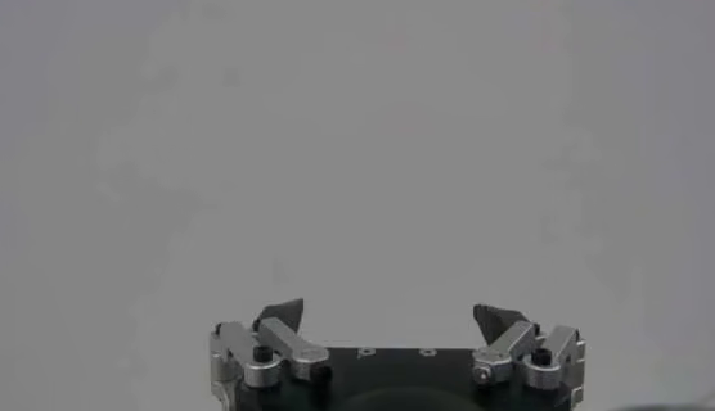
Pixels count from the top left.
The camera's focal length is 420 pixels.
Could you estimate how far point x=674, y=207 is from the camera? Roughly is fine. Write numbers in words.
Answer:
Four hundred ten millimetres.
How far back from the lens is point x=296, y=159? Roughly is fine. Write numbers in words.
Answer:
Four hundred six millimetres.
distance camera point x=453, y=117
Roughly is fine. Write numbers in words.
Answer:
Four hundred seven millimetres.
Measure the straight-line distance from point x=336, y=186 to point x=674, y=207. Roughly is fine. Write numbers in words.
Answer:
Three hundred thirty-seven millimetres.
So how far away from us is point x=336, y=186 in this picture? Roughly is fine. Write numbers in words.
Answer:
Four hundred nine millimetres.
